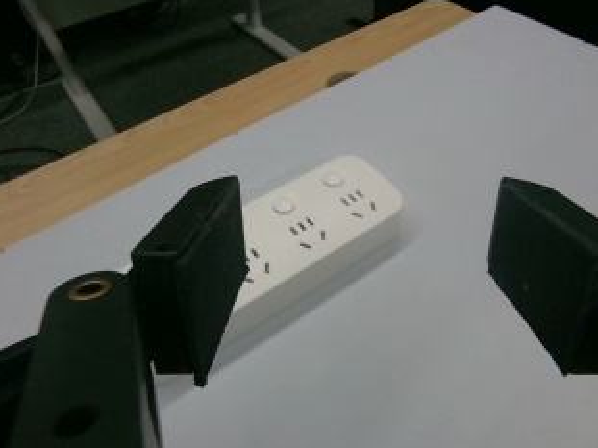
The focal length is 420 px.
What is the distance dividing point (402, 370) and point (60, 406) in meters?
0.223

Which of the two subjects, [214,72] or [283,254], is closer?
[283,254]

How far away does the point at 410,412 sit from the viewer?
230 millimetres

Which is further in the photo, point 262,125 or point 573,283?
point 262,125

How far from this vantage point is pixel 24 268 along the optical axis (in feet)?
1.030

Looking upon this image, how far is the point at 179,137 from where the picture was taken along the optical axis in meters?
0.426

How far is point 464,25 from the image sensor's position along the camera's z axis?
494 millimetres

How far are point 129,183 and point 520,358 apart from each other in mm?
343

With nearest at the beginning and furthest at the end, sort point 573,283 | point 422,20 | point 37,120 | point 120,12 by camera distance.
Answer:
1. point 573,283
2. point 422,20
3. point 37,120
4. point 120,12

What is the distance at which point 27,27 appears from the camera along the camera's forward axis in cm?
165.3

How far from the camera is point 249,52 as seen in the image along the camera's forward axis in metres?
1.738

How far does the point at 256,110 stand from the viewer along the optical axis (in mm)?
444

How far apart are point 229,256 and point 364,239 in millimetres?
191

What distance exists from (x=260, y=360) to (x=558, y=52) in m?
0.462

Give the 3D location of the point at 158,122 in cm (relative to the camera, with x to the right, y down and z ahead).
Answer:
(-14.2, -10.4, 44.2)

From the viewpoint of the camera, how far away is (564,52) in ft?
1.461

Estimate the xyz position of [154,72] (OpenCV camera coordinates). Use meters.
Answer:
(-0.559, -0.594, 1.688)

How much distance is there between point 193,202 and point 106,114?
1.620 meters

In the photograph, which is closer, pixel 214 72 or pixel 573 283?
pixel 573 283

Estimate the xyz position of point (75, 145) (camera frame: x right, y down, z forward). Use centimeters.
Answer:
(-72.4, -25.8, 143.3)

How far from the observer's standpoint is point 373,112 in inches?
15.72

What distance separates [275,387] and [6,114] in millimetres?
1718

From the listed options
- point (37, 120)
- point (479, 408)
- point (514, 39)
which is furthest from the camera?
point (37, 120)
